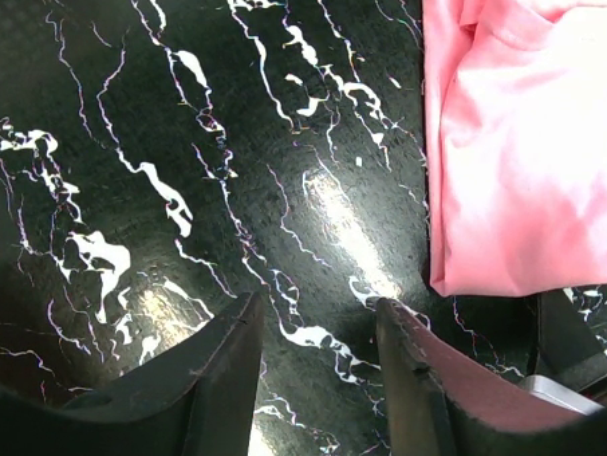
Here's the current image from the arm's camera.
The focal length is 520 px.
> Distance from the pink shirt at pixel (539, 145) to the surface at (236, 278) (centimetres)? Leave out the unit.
23
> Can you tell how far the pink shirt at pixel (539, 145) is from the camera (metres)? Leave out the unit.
0.36
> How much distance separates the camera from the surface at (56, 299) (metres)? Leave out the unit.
0.32
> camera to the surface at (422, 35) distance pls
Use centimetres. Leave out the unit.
36
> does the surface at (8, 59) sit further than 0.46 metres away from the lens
nope
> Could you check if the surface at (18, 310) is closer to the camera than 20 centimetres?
nope
